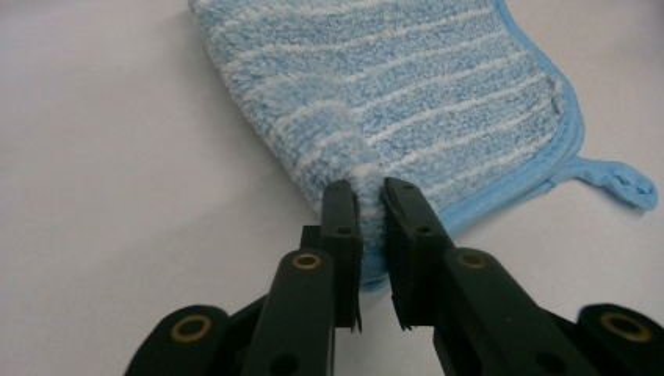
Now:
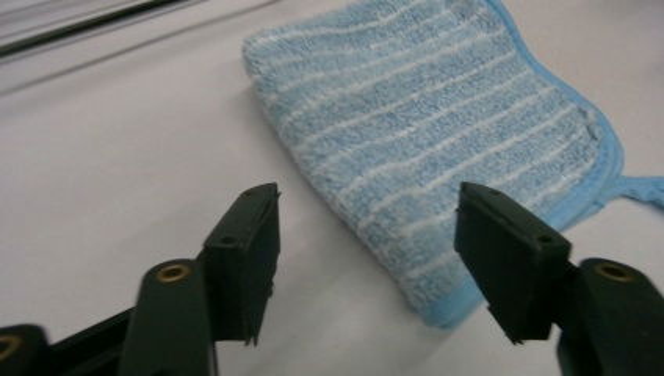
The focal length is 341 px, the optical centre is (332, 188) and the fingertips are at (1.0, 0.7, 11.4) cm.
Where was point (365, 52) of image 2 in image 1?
out of view
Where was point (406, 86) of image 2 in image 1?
[363, 26]
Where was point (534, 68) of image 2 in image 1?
[510, 29]
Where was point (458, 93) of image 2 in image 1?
[420, 42]
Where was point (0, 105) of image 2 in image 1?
out of view
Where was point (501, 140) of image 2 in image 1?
[458, 100]
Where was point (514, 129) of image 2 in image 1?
[474, 90]
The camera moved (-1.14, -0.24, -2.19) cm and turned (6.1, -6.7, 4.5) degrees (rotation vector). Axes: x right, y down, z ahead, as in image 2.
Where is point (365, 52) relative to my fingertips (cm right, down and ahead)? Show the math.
Match in image 1: out of view, so can't triangulate
Depth by eye: about 16.3 cm
Right of the camera = (x - centre x) * depth / focal length = (365 - 332) * 16.3 / 341 = 1.6 cm
Down from the camera = (y - centre y) * depth / focal length = (52 - 188) * 16.3 / 341 = -6.5 cm
From the fingertips = (right, down, depth) - fingertips = (1.6, -6.5, 16.3) - (1.0, 0.7, 11.4) = (0.6, -7.2, 4.9) cm
Between the fingers? no
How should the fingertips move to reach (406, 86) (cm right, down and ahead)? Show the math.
Match in image 1: (363, 26)
Lens distortion: small
With the camera's turn undone = (363, 26) rotated by (-6.1, 6.7, -4.5) degrees = (390, 63)
Parallax in y = 63 - 86 = -23 px
Pixels from centre = 63 - 188 = -125 px
Depth = (focal length * move down - pixels from centre * move ahead) / parallax = (341 * (-0.24) - (-125) * (-2.19)) / (-23) = (-81.84 - 273.75) / (-23) = -355.59 / (-23) = 15.5 cm
Right of the camera = (x - centre x) * depth / focal length = (406 - 332) * 15.5 / 341 = 3.4 cm
Down from the camera = (y - centre y) * depth / focal length = (86 - 188) * 15.5 / 341 = -4.6 cm
From the fingertips = (right, down, depth) - fingertips = (3.4, -4.6, 15.5) - (1.0, 0.7, 11.4) = (2.4, -5.3, 4.1) cm
Between the fingers? no
